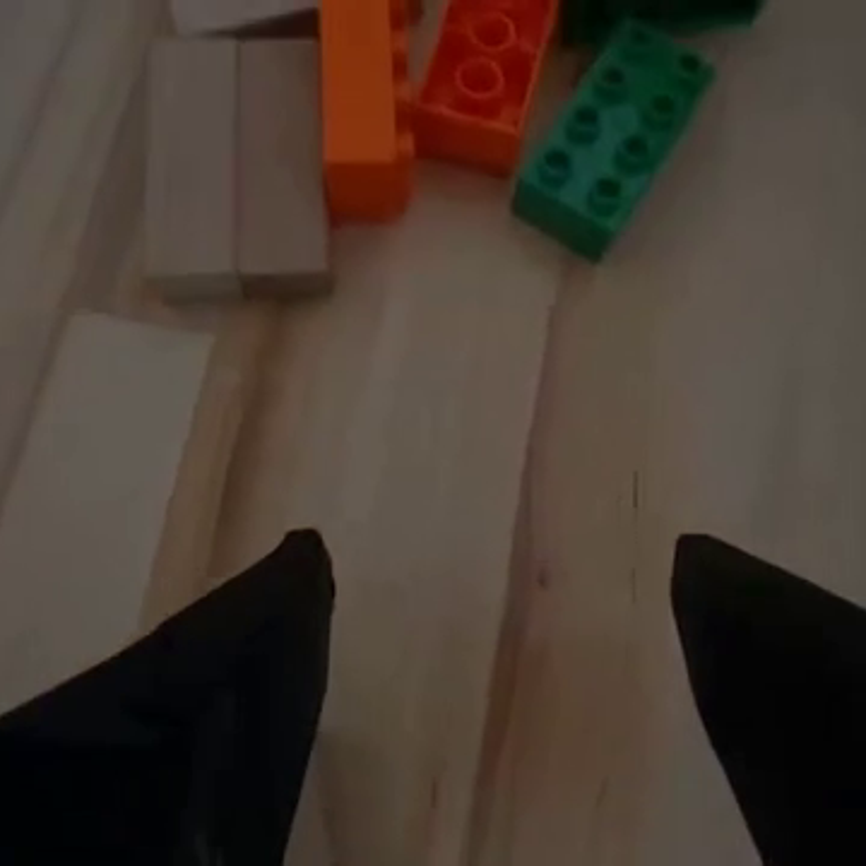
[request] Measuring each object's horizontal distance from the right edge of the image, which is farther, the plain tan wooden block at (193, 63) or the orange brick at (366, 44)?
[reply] the plain tan wooden block
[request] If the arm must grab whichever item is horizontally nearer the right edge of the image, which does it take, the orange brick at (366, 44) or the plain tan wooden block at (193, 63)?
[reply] the orange brick
